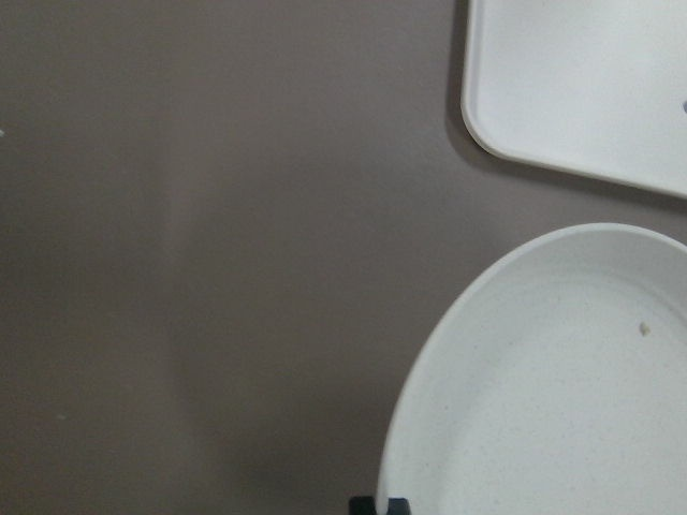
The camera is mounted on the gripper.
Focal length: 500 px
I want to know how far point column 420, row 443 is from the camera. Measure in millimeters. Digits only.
171
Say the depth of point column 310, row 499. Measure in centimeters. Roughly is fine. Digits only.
26
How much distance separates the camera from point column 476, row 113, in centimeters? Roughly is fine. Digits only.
33
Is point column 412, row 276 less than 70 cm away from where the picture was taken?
Yep
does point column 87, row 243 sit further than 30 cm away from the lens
Nope
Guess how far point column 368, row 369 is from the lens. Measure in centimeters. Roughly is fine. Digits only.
28
